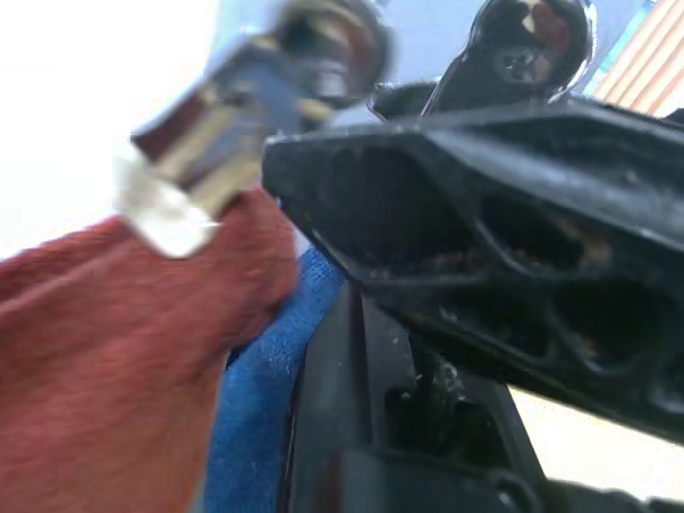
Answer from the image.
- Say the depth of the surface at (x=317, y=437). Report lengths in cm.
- 6.4cm.
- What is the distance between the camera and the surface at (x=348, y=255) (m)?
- 0.061m.
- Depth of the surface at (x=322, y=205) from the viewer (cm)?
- 6.0cm.
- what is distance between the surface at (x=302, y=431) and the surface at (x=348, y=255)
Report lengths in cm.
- 2.7cm.
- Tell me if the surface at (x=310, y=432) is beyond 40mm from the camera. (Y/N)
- Y.
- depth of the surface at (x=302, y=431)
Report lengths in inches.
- 2.6in.
